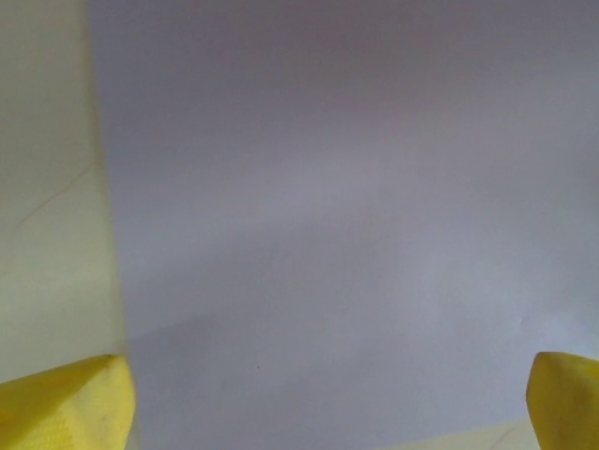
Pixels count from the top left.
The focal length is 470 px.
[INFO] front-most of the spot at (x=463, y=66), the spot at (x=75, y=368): the spot at (x=75, y=368)
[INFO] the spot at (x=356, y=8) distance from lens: 5.4 inches
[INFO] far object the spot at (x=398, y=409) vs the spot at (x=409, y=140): the spot at (x=398, y=409)
